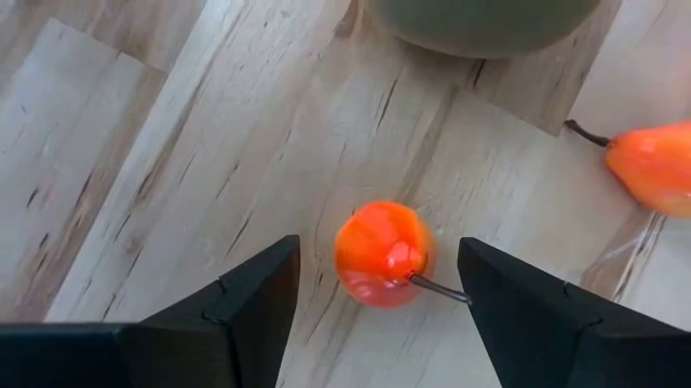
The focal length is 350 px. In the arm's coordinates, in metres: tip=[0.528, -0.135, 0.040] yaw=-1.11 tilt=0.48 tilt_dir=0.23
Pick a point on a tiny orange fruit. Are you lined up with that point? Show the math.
Tiny orange fruit: pixel (383, 255)
Going straight down, the gripper lands at: (380, 257)
Error right in the picture ≈ -0.001 m
Error up in the picture ≈ 0.002 m
Picture right, in the arm's axes = (cos(yaw), sin(yaw)) = (cos(-1.11), sin(-1.11)) = (0.445, -0.896)
Picture up, in the arm's axes = (-sin(yaw), cos(yaw)) = (0.896, 0.445)
Move = error right × picture right + error up × picture up = -0.001 × (0.445, -0.896) + 0.002 × (0.896, 0.445) = (0.001, 0.002) m
Goal = tip + move = (0.528, -0.135) + (0.001, 0.002) = (0.529, -0.133) m
Length of the move = √(0.001² + 0.002²) = 0.002 m
Lined up (within 0.02 m)? 0.002 < 0.02, so yes
